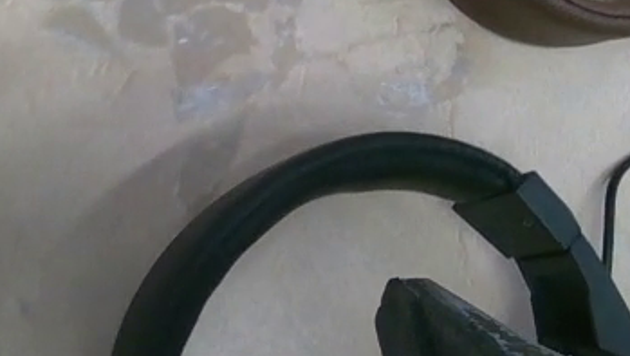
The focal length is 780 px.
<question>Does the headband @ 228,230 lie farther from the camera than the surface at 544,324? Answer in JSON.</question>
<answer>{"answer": false}</answer>
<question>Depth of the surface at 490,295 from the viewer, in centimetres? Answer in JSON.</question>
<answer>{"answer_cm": 27.4}</answer>
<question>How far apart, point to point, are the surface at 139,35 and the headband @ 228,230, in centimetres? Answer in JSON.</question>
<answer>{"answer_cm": 6.8}</answer>
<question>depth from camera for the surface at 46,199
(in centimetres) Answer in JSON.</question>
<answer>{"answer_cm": 20.4}</answer>
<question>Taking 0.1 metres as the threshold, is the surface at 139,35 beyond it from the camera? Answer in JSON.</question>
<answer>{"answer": true}</answer>
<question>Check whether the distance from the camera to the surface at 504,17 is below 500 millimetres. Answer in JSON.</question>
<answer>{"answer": true}</answer>
